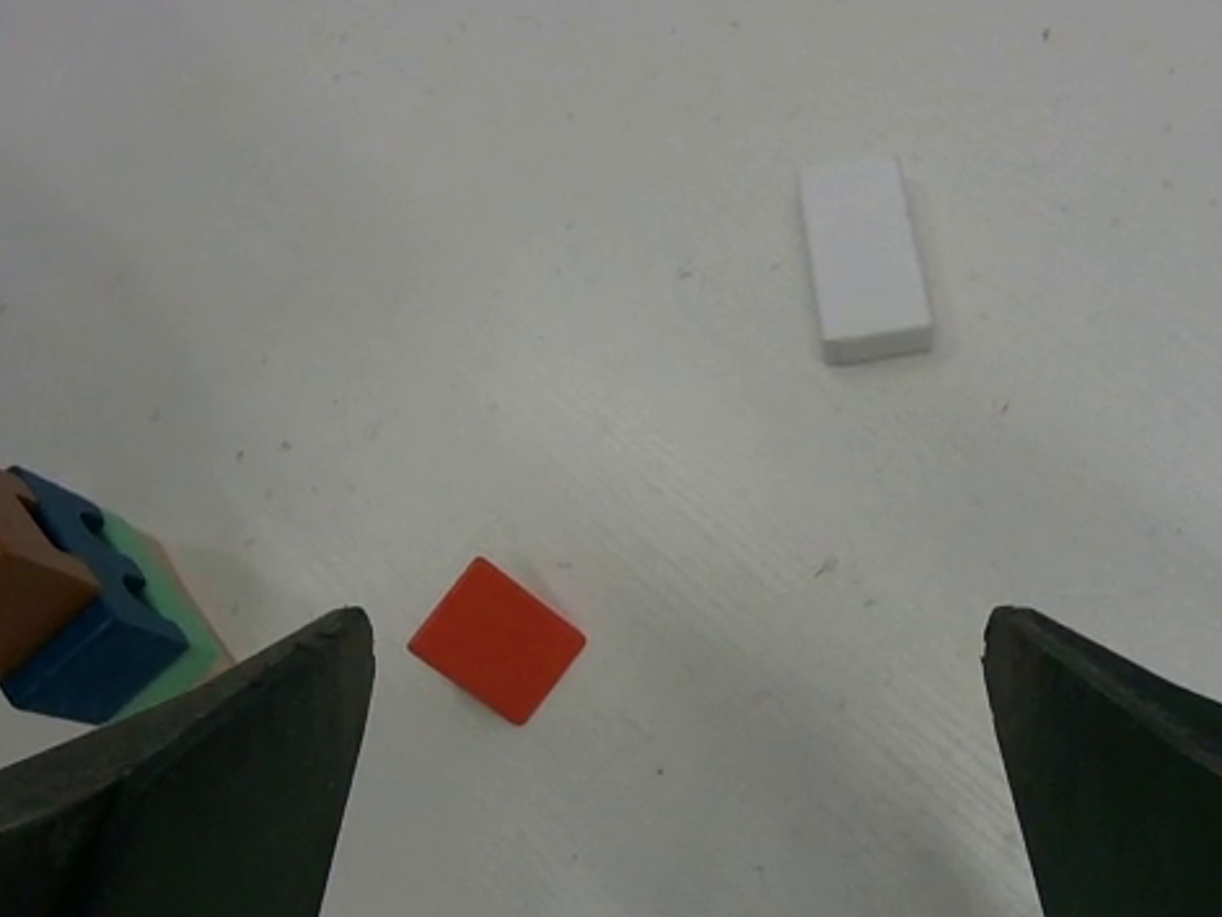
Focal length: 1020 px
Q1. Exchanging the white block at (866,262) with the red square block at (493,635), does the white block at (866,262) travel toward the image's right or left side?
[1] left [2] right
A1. [1]

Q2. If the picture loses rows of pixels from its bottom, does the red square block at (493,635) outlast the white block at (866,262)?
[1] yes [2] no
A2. [2]

